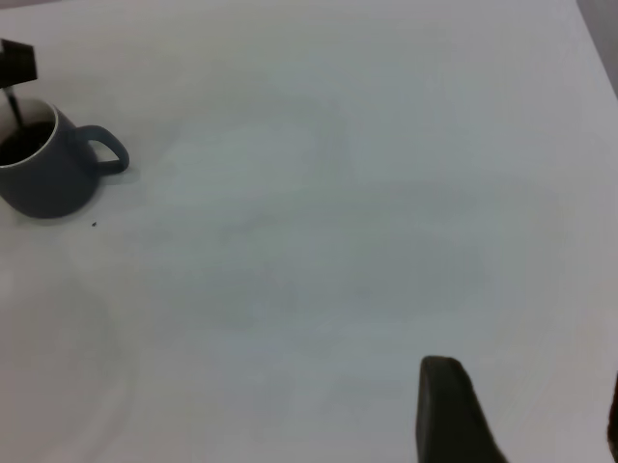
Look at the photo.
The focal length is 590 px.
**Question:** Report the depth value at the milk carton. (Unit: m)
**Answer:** not in this picture

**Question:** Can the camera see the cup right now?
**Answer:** yes

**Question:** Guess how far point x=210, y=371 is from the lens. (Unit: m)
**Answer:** 0.480 metres

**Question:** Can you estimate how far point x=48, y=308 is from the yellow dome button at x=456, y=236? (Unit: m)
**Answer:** not visible

